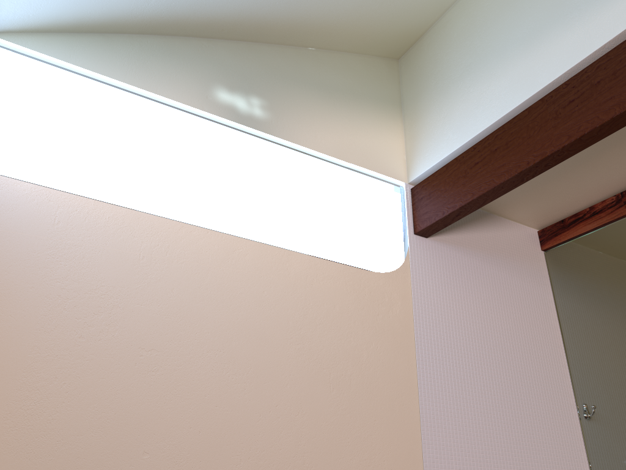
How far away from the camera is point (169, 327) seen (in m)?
1.95

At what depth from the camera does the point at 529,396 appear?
8.99 feet

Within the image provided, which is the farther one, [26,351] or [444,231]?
[444,231]

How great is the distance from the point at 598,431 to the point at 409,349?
3.74 ft

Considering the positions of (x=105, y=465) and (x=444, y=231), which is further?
(x=444, y=231)

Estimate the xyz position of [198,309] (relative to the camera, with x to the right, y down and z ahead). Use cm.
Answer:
(-43, 20, 204)

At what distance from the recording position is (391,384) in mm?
2348

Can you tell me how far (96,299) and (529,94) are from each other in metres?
1.95

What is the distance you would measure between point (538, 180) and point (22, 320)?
2.52 metres

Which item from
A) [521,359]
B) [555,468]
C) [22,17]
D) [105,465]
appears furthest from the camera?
[521,359]

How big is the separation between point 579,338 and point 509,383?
1.89 ft

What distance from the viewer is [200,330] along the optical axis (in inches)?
78.9

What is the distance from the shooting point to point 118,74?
234cm

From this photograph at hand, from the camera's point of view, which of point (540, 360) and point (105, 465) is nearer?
point (105, 465)

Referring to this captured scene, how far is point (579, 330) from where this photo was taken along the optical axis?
9.77 ft

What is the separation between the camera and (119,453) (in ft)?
5.63

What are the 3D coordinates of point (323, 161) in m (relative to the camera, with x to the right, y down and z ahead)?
(0.05, -0.48, 2.76)

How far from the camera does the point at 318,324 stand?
2281mm

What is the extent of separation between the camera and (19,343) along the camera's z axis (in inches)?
66.5

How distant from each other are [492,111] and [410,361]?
122 cm

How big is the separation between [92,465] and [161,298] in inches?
23.4

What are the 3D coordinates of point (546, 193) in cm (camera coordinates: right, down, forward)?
(130, -35, 303)

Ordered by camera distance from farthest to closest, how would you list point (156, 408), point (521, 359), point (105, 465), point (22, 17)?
point (521, 359)
point (22, 17)
point (156, 408)
point (105, 465)
